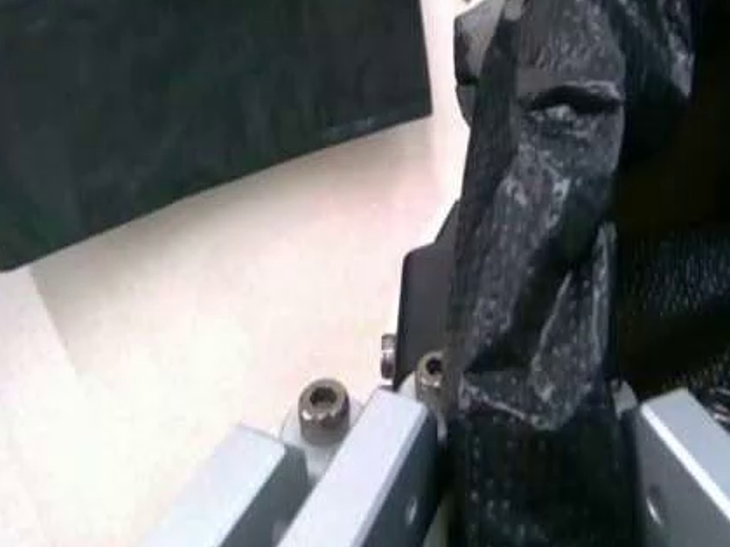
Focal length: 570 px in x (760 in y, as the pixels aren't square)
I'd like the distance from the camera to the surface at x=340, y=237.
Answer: about 480 millimetres
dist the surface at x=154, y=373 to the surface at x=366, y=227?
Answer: about 190 millimetres
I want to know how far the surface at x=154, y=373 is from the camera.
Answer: about 468 millimetres
